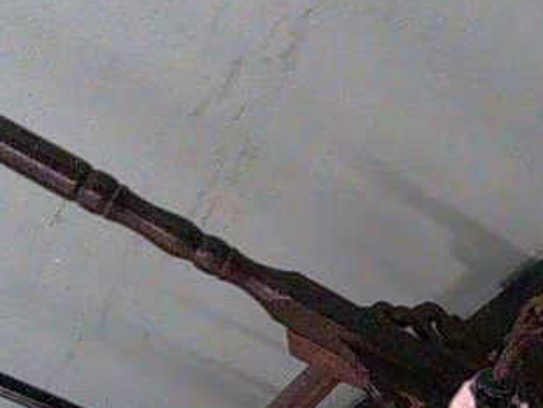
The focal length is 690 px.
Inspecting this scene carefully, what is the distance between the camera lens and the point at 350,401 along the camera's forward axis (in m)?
0.44

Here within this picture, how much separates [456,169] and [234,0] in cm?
12.7

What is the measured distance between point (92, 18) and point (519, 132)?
194 millimetres

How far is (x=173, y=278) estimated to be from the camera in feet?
1.36

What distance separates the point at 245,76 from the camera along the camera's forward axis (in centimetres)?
32.2

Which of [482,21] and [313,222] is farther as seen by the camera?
[313,222]

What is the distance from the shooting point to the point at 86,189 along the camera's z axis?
0.731ft

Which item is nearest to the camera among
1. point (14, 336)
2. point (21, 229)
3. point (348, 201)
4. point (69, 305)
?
point (348, 201)

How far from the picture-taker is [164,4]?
1.009 ft

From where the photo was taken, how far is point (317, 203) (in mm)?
360

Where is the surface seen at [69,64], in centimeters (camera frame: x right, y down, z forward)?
(-8.9, -6.2, 33.4)

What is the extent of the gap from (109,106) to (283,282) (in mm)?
152

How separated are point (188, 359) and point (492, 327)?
20.6cm

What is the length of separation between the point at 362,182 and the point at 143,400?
0.842 feet

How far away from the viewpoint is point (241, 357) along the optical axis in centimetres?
45.2

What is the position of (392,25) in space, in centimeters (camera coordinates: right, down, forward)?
(5.1, -7.4, 29.3)

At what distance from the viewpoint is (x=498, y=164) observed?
0.33 meters

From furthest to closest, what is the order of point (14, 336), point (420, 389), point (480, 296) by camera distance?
point (14, 336)
point (480, 296)
point (420, 389)

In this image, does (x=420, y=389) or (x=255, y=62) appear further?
(x=255, y=62)

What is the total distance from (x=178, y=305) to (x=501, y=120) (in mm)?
223

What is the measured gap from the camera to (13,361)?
493mm

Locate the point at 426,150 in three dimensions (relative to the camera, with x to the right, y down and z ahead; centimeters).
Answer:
(7.4, -2.5, 32.8)
